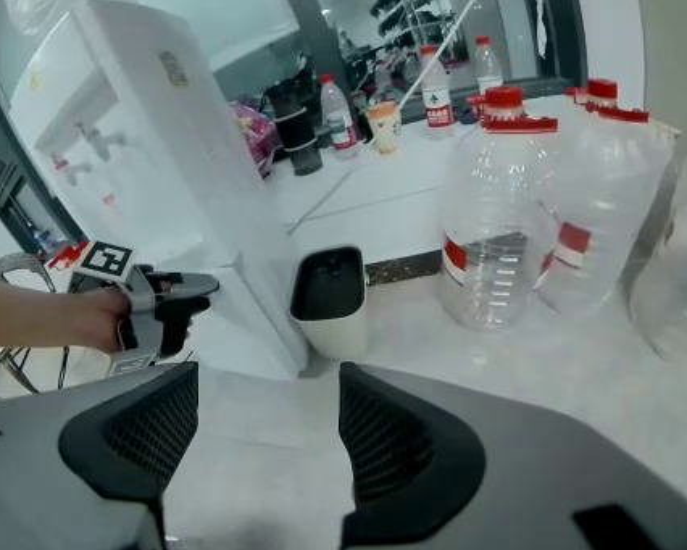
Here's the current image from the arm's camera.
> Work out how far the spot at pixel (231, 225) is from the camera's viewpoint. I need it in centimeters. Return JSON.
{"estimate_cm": 37.1}
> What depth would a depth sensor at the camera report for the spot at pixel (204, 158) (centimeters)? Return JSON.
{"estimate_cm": 30.9}
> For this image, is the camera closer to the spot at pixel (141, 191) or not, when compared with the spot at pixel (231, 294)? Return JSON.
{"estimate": true}
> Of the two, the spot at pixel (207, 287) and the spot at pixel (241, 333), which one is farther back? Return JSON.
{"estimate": "spot at pixel (241, 333)"}
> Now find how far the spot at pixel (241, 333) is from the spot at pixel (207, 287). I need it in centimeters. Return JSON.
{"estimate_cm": 22.6}
